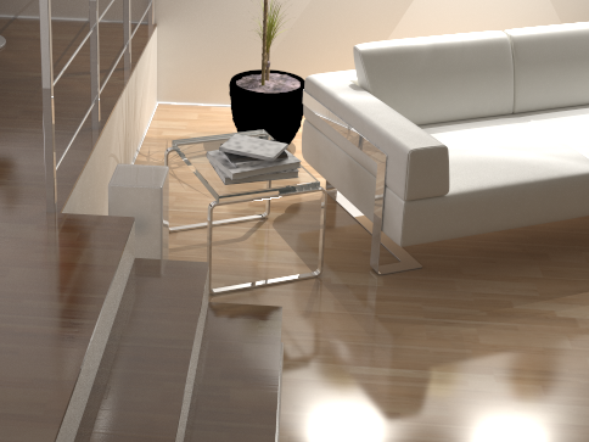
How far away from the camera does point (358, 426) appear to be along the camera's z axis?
335cm

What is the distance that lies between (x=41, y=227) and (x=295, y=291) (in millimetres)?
1053

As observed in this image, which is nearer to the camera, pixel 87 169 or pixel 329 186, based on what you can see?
pixel 87 169

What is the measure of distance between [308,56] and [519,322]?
2215 millimetres

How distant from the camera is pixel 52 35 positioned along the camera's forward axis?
5.30 m

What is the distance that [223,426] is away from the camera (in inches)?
120

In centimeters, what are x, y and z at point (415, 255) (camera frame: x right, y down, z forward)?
(48, 13, 435)

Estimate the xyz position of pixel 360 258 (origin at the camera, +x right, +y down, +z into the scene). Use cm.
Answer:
(26, 14, 430)

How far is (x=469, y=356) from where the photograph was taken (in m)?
3.73

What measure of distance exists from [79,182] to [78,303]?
89 cm

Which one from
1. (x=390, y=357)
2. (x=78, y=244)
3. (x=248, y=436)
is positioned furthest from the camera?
(x=390, y=357)

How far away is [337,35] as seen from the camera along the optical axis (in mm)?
5587

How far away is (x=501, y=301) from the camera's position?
4.06 meters

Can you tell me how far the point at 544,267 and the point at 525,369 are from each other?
0.75 metres

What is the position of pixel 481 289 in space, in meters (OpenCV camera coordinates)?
(0.70, 0.25, 4.14)

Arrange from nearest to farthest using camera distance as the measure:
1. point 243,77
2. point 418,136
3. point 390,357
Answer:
1. point 390,357
2. point 418,136
3. point 243,77

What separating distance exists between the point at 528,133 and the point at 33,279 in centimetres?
229

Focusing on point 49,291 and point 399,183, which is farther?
point 399,183

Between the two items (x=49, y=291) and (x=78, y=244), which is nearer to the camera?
(x=49, y=291)

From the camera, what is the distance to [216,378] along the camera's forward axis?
326cm

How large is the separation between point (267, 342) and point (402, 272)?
0.94 metres

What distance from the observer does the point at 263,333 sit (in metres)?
3.50

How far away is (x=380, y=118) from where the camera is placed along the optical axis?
4.08m
